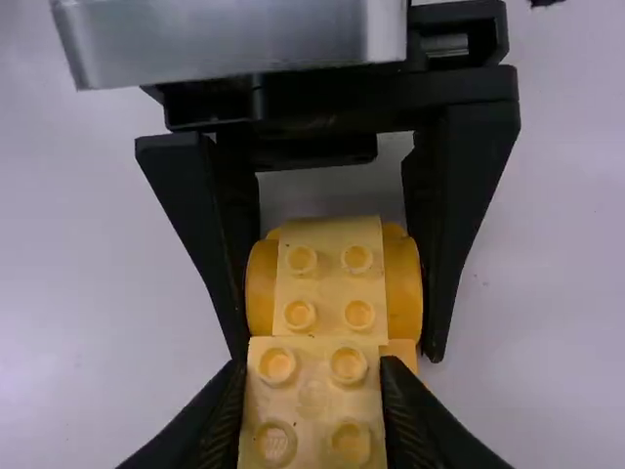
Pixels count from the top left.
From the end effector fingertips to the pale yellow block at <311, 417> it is 11mm.
